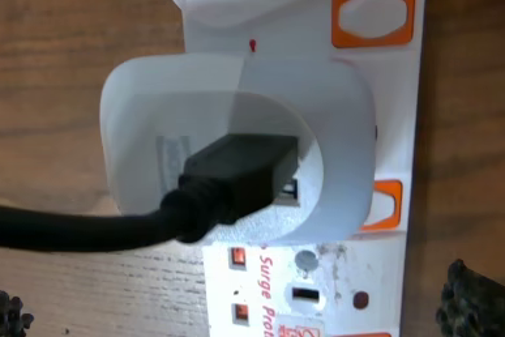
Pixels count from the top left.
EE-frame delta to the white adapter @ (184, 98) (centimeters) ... left 0.7, then up 4.4, then forward 2.1
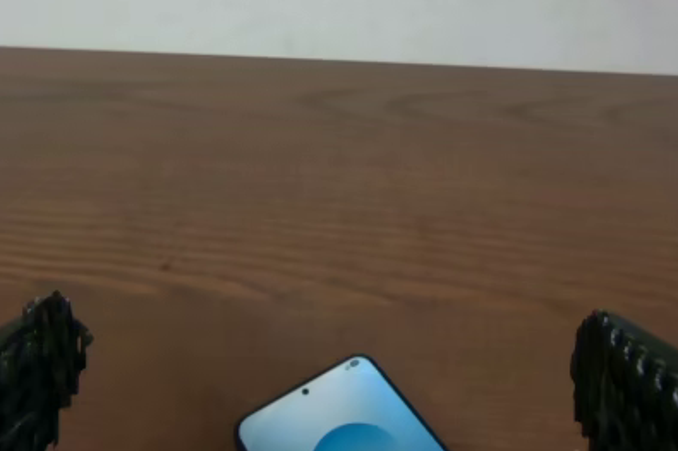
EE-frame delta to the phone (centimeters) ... right 0.8, then down 14.8, then forward 10.2
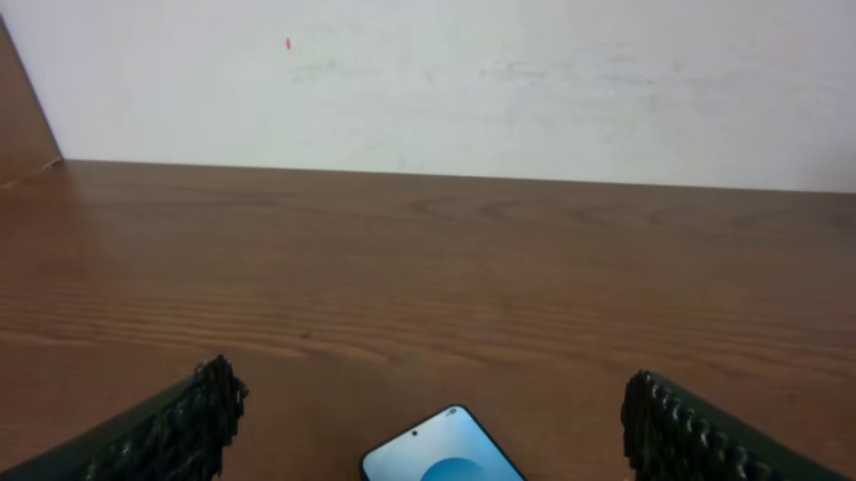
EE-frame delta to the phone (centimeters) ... right 0.8, then down 14.8, then forward 10.2
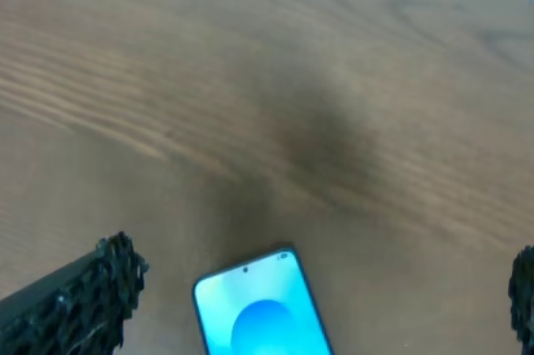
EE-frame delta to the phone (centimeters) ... left 4.2, then down 16.7, then forward 12.0
